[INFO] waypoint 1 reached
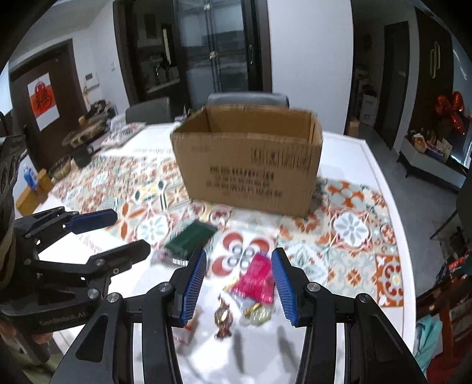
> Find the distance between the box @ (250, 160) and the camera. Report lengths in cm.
25.4cm
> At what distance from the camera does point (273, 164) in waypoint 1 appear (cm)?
24.7cm
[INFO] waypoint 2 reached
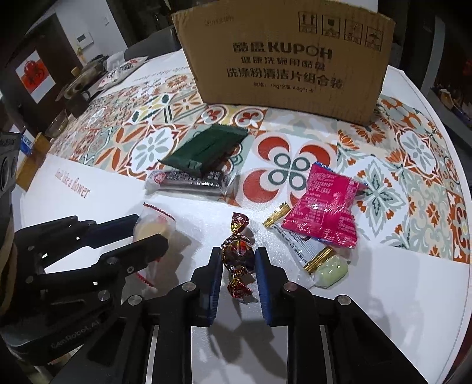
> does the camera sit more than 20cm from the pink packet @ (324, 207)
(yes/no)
no
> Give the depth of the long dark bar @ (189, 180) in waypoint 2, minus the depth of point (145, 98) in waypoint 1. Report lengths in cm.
-155.0cm
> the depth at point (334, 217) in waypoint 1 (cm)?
31.2cm
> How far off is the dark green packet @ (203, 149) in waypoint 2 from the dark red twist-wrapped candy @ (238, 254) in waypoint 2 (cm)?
10.9cm
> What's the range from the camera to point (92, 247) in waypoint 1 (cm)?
29.9cm
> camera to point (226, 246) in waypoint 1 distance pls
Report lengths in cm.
29.1cm
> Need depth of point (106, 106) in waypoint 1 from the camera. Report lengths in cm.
151.3cm
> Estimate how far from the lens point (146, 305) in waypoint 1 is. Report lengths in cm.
6.4cm
